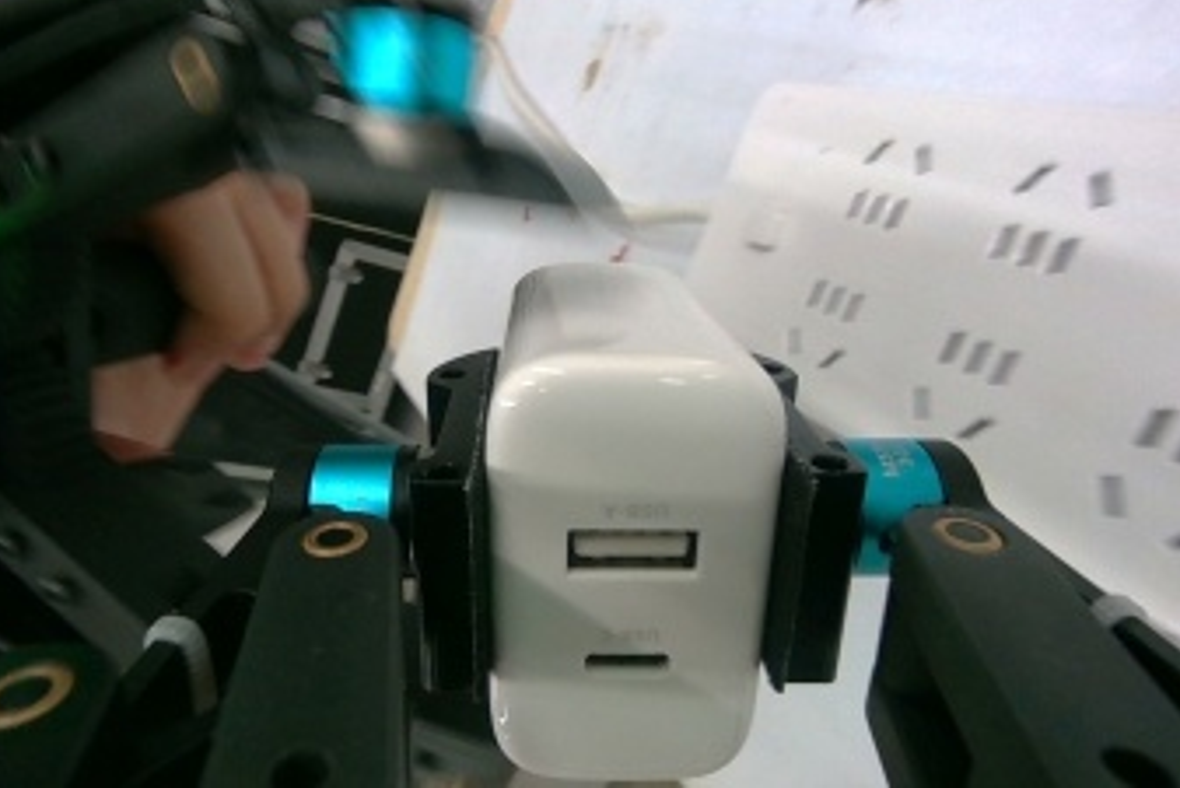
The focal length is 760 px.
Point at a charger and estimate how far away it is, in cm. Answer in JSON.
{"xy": [635, 439], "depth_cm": 7.6}
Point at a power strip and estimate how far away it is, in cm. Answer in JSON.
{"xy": [985, 257], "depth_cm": 16.7}
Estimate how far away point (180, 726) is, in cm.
6.0
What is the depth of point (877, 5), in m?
0.243
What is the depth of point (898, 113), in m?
0.193
